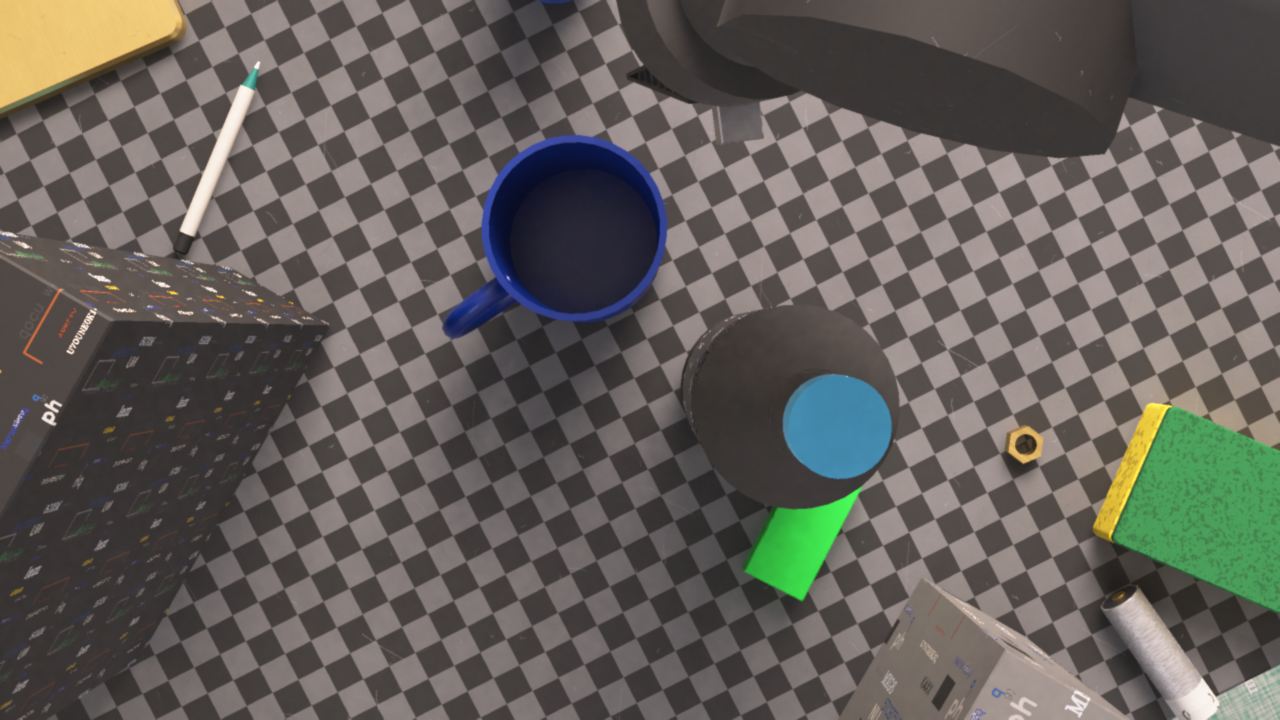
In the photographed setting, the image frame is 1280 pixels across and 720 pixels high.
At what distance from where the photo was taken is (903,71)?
319mm

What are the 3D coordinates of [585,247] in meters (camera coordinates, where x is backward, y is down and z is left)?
(-0.717, -0.056, 0.027)

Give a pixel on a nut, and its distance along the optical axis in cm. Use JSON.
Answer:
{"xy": [1034, 448], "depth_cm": 71.8}

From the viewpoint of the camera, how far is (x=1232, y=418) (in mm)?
723

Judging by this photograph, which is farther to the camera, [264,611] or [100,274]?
[264,611]

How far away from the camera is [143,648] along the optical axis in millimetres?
719

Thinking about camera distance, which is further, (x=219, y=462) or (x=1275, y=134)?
(x=219, y=462)

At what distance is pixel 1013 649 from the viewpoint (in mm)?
583

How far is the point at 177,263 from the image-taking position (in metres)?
0.623

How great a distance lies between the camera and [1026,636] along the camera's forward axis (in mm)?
725

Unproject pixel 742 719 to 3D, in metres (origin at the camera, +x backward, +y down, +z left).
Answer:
(-0.726, 0.180, -0.051)

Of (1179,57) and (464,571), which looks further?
(464,571)

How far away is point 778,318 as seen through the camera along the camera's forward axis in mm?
526

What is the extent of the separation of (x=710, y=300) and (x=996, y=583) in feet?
0.659

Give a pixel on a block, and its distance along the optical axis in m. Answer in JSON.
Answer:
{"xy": [796, 545], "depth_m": 0.706}

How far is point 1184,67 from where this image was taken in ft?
1.019

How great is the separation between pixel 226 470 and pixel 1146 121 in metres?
0.478

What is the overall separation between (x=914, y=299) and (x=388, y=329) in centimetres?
26.2

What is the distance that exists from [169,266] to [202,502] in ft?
0.404
